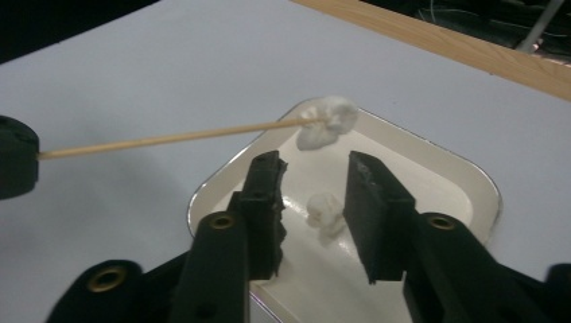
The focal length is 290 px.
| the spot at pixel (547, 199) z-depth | 19.1 centimetres. |
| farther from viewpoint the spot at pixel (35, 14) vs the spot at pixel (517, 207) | The spot at pixel (35, 14). |
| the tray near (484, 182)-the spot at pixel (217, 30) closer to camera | The tray near (484, 182). |
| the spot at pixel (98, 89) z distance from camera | 28.4 centimetres. |
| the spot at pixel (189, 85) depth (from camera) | 28.3 centimetres. |
